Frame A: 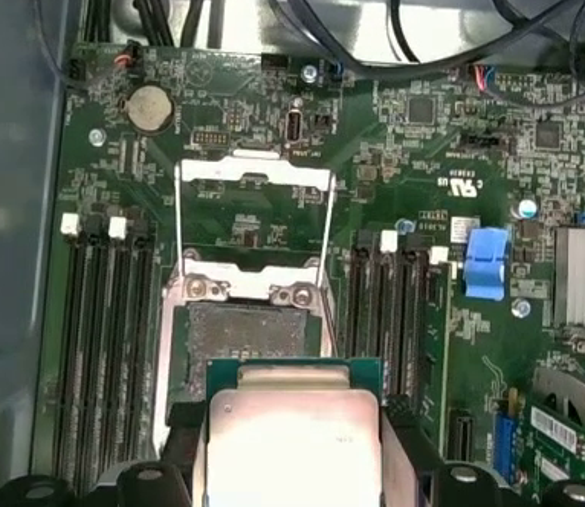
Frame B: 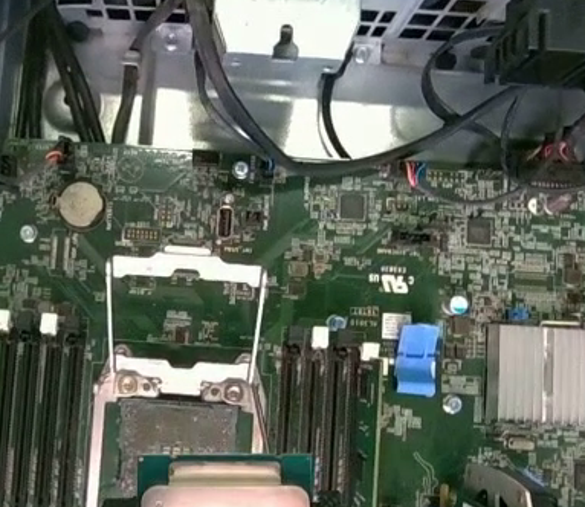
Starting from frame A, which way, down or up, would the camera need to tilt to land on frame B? up
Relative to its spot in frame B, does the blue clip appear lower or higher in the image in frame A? higher
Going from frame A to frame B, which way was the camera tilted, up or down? up
